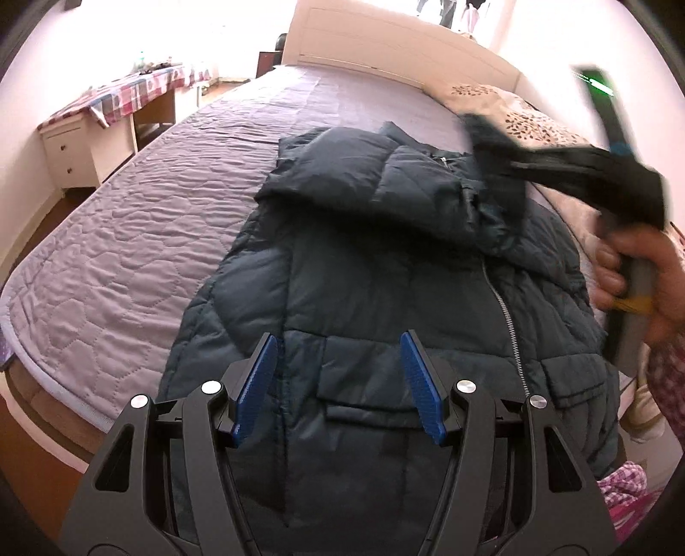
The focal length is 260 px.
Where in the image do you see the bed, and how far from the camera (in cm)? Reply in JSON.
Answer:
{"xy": [150, 214], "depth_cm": 23.8}

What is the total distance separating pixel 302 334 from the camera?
163mm

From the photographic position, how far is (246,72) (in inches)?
96.21

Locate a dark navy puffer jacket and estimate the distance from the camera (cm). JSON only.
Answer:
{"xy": [385, 265], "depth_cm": 22.2}

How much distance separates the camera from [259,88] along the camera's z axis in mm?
714

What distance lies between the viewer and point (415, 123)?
0.704 metres

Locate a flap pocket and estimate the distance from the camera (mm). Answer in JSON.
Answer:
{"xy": [368, 411], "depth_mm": 138}

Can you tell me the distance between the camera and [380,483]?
0.113 metres

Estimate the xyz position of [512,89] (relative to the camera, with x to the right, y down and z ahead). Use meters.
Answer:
(1.404, -1.509, 1.366)

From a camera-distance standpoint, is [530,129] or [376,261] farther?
[530,129]

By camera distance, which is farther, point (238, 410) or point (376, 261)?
point (376, 261)

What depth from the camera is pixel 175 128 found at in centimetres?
40.9

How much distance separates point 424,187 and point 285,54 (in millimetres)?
1861

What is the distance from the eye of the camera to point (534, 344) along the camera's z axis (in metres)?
0.197

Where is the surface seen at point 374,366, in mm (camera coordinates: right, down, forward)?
(22, 58, 156)

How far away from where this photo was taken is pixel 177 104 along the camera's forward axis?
49.54 inches

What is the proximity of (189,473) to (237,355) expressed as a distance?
10.3cm

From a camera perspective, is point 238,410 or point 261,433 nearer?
point 238,410

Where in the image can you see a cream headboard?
[385, 43]

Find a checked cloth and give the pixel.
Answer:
(129,90)

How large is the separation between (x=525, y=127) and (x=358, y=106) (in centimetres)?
77.5

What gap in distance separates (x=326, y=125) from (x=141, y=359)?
0.539 m
